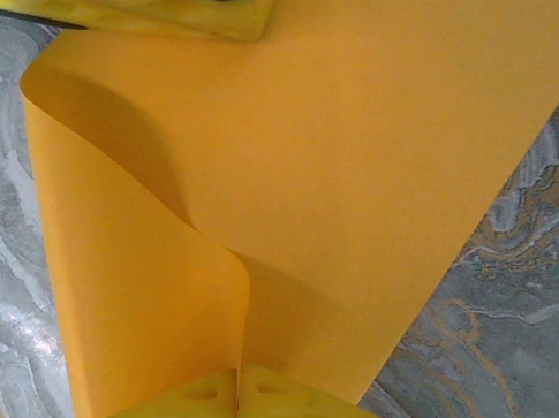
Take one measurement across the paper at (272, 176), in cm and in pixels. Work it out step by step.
Actual span: about 10.4 cm
Opposite edges: (39, 196), (520, 156)
Span in pixels = sqrt((520 - 39)^2 + (196 - 156)^2) = 483 px
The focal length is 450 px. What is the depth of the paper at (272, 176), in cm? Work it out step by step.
Distance = focal length * actual span / span in pixels = 450 * 10.4 / 483 = 9.7 cm
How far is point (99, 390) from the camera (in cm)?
9.9
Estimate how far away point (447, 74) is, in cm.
9.1
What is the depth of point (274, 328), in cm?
9.5
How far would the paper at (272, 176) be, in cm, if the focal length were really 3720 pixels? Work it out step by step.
Distance = focal length * actual span / span in pixels = 3720 * 10.4 / 483 = 80.1 cm
